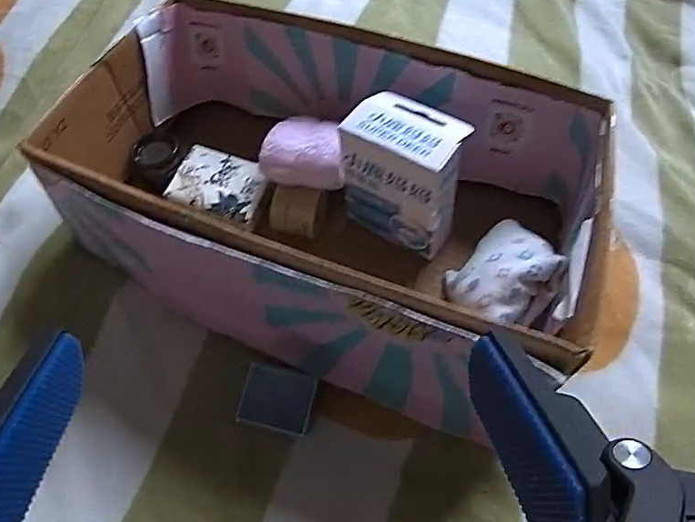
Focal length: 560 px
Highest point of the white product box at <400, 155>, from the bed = 9.4 cm.
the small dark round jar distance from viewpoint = 38.6 cm.
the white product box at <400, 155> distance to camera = 28.9 cm.
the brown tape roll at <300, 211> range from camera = 34.6 cm.
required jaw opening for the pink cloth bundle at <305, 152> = 5.0 cm.
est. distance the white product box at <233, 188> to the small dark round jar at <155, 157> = 6.3 cm.
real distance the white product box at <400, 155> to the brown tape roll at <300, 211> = 8.2 cm.
